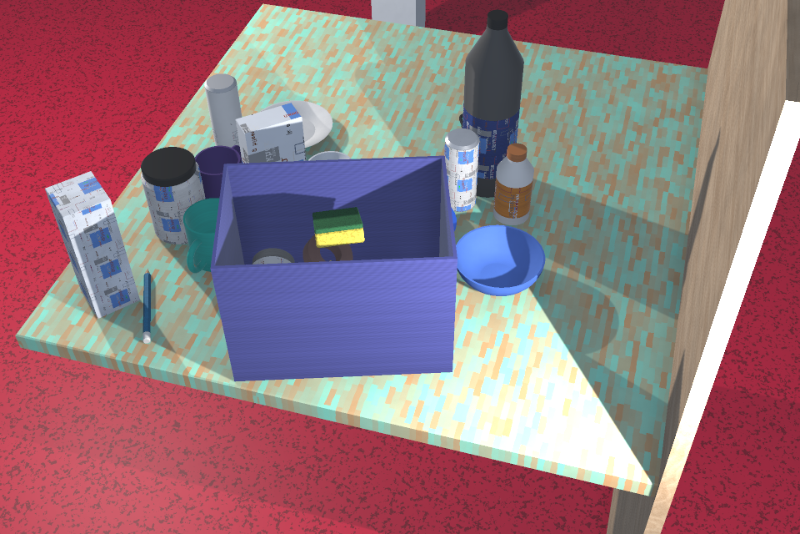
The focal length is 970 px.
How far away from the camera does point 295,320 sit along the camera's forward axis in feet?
4.101

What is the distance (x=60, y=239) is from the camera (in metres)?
2.875

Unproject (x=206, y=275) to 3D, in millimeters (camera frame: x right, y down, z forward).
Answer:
(-294, 13, 1476)

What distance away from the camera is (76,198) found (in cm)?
130.1

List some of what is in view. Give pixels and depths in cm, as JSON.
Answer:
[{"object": "bowl", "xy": [499, 259], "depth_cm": 148.6}, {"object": "box", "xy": [93, 243], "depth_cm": 132.8}]

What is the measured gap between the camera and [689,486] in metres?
2.262

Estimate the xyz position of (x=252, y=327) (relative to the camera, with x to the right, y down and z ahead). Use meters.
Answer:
(-0.190, 0.078, 1.255)

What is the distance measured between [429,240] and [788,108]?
70.2cm

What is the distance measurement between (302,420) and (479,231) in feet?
3.559

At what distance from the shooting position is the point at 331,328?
1.263 metres

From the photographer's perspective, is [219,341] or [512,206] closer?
[219,341]

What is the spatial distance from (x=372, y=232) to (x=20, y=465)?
4.465 feet

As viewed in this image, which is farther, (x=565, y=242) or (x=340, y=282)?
(x=565, y=242)

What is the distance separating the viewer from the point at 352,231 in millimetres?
1238

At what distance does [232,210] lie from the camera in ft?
4.408

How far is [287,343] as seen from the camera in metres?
1.281

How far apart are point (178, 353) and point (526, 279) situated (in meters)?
0.517

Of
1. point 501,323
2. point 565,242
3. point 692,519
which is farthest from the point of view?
point 692,519
